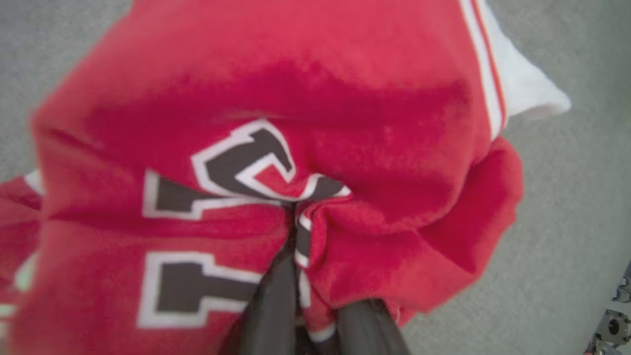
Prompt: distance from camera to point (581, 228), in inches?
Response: Estimated at 5.4in.

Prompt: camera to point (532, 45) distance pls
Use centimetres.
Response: 14.3cm or so.

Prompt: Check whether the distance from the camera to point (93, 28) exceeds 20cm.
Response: no

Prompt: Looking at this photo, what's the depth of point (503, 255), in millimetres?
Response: The depth is 124mm.

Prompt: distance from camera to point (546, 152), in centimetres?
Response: Point (546, 152) sits about 13.6cm away.

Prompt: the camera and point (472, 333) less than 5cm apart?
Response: no

